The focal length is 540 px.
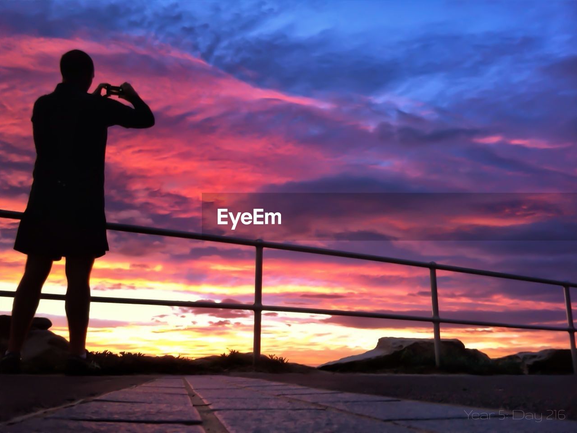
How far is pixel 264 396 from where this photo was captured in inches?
84.9

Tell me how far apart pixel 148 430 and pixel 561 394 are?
7.31ft

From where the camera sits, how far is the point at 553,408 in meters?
1.98

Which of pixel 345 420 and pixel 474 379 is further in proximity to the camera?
pixel 474 379

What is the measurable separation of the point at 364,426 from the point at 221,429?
1.19 ft

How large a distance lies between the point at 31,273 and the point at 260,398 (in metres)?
1.84

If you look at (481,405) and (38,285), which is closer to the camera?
(481,405)

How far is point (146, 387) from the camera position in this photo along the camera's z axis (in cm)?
255

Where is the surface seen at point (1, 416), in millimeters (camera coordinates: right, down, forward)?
(-768, 535, 1436)

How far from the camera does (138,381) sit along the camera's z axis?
3235 mm

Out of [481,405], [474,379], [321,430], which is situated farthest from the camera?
[474,379]

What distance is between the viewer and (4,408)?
1.60m

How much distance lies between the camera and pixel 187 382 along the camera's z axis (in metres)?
3.10

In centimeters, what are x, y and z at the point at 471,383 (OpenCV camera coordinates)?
(117, 107, 341)

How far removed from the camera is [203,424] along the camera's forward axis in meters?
1.42

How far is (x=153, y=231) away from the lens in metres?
4.27

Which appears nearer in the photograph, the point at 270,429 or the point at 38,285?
the point at 270,429

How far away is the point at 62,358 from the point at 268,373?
1.58 meters

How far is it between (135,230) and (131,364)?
1.01 meters

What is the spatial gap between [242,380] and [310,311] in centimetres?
129

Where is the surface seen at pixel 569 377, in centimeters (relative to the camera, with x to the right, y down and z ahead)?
(247, 142, 470)

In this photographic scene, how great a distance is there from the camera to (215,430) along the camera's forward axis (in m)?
1.33

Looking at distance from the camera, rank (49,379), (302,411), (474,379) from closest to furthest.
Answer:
(302,411)
(49,379)
(474,379)
